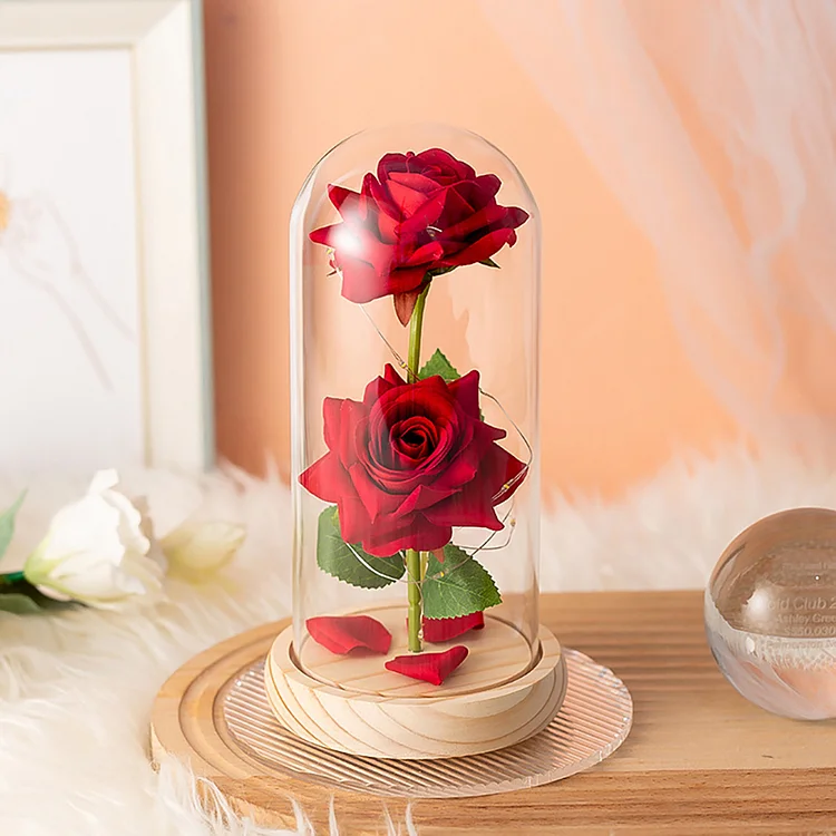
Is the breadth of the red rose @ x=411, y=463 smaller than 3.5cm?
Nope.
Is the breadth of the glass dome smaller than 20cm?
Yep.
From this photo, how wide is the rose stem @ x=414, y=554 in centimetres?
0.5
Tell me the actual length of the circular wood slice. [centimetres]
10.3
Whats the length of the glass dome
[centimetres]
20.6
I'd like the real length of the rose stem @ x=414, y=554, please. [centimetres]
13.1
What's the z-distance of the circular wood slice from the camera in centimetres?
59.0
